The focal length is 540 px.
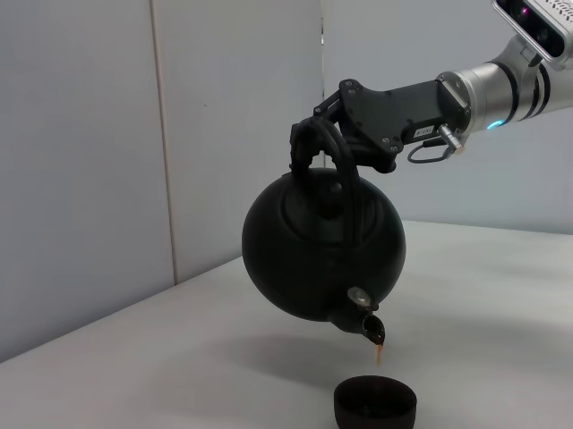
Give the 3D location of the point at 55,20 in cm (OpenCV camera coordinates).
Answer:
(-19.4, -17.0, 47.5)

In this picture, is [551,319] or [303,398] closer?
[303,398]

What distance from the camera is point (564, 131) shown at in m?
0.758

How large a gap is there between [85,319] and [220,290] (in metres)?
0.146

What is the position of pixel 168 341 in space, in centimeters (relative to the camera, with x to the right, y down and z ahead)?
(-9.9, 11.2, 48.6)

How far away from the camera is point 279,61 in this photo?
0.788 m

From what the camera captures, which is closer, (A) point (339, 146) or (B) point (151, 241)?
(A) point (339, 146)

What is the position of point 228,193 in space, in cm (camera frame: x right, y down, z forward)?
(-6.7, -3.0, 70.7)

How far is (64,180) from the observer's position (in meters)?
0.496

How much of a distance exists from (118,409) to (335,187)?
0.708 feet

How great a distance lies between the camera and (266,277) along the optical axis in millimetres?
371

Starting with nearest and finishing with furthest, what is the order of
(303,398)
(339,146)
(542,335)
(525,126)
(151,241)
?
(339,146)
(303,398)
(542,335)
(151,241)
(525,126)

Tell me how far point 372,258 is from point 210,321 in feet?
0.741

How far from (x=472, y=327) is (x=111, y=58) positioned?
0.419 m

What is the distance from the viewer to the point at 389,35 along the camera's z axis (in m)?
0.842

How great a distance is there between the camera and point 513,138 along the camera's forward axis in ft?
2.596

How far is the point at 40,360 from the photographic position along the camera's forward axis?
0.462m

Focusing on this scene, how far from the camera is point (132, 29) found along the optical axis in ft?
1.805

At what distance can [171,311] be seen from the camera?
1.830ft

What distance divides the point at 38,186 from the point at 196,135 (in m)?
0.213

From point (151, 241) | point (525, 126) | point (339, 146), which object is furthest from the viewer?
point (525, 126)

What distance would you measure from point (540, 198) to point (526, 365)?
440 millimetres

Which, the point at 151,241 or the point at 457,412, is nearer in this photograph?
the point at 457,412
